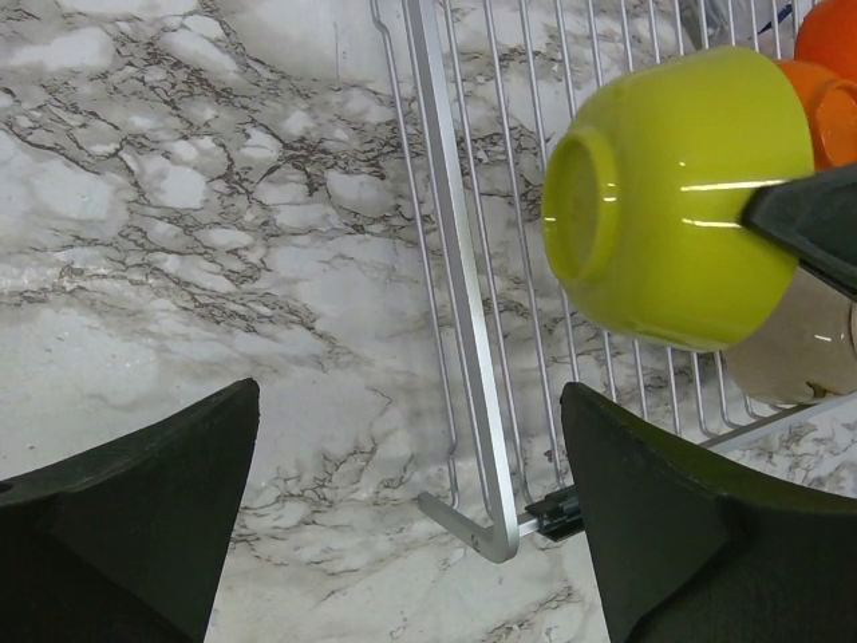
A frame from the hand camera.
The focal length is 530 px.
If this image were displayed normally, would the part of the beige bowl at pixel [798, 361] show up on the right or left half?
Right.
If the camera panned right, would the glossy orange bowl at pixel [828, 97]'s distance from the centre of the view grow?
No.
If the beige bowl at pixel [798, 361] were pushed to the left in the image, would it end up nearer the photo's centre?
Yes.
